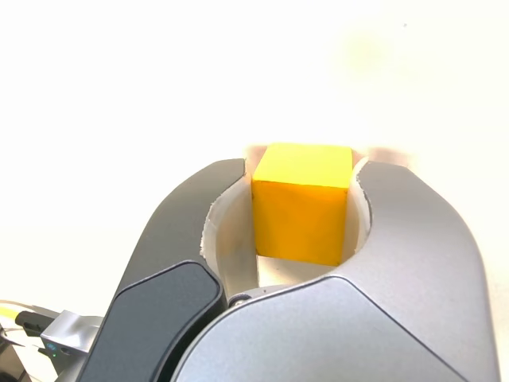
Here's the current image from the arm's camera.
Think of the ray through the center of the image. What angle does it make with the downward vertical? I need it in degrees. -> 34
